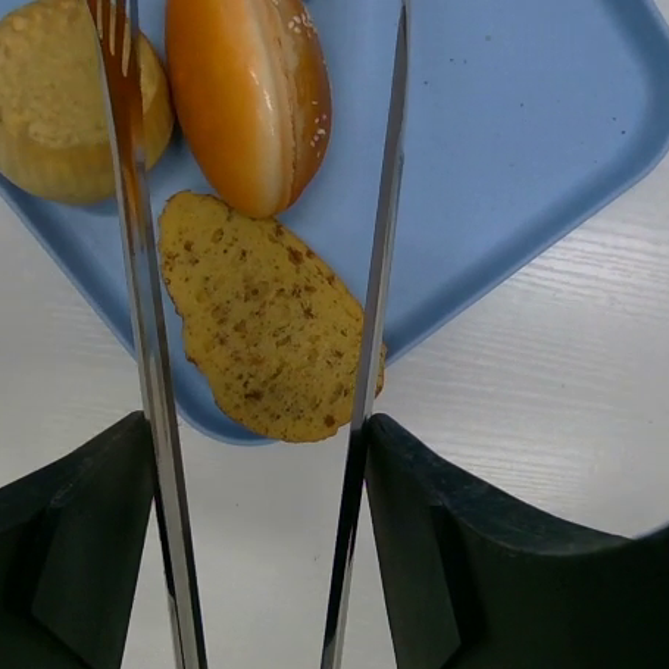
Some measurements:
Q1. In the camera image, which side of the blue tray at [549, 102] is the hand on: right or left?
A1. left

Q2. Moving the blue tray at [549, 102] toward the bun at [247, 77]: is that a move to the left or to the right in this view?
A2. left

